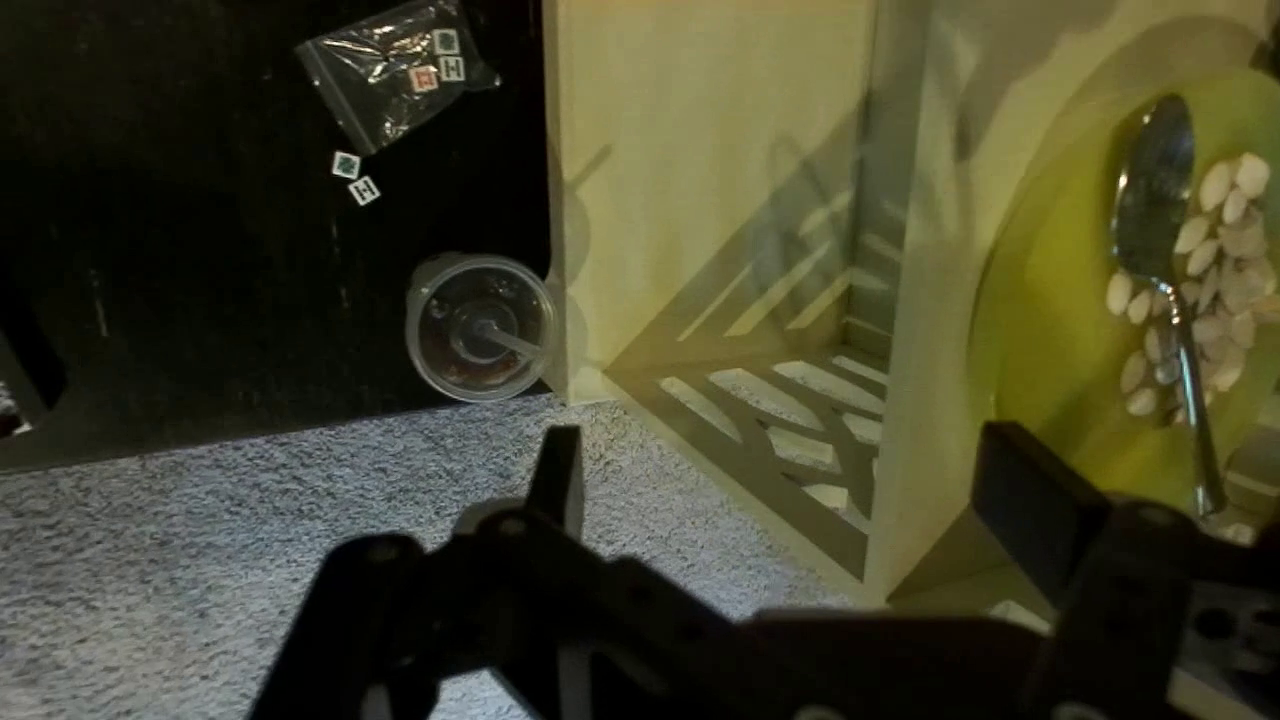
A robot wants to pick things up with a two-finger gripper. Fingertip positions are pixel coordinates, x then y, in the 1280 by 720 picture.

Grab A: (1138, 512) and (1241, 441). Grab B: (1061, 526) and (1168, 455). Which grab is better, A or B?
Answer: A

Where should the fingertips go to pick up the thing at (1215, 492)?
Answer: [[1156, 449], [1212, 415]]

